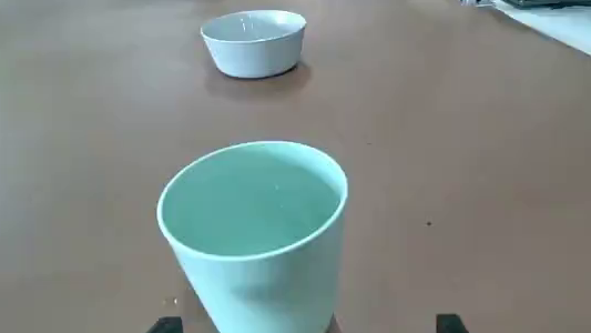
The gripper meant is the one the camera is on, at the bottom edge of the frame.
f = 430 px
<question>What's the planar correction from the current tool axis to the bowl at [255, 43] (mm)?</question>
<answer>76 mm left, 147 mm up</answer>
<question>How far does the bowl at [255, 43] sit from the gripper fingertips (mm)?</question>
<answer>345 mm</answer>
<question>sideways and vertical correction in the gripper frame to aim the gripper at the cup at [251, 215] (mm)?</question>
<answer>36 mm left, 21 mm up</answer>
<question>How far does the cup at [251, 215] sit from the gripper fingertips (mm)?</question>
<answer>82 mm</answer>
